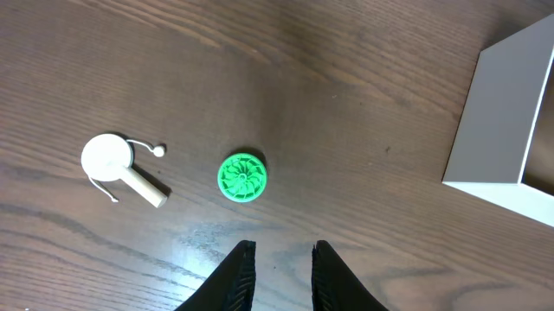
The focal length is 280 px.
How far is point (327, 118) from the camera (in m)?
0.339
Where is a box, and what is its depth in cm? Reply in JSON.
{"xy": [500, 161], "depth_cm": 27.1}
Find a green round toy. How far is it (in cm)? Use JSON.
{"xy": [241, 174], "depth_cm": 29.7}
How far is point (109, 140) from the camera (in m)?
0.300
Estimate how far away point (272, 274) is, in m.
0.319
